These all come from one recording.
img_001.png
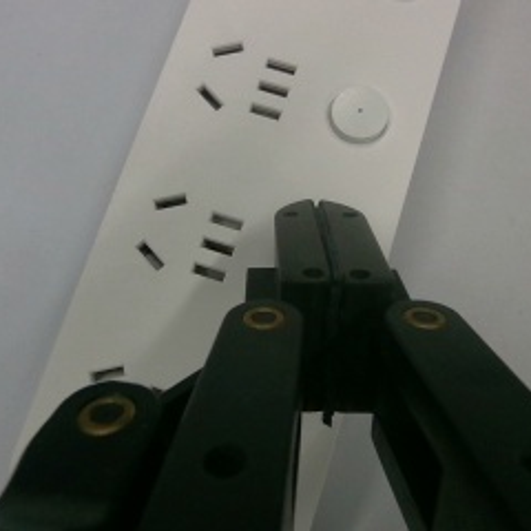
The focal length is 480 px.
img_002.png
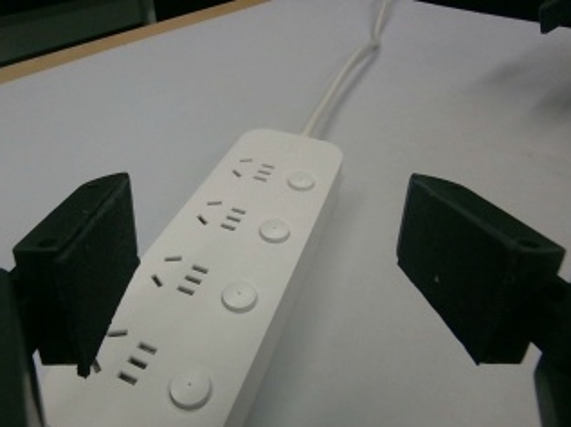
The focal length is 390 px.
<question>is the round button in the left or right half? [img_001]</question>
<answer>right</answer>
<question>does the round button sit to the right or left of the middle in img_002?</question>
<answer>left</answer>
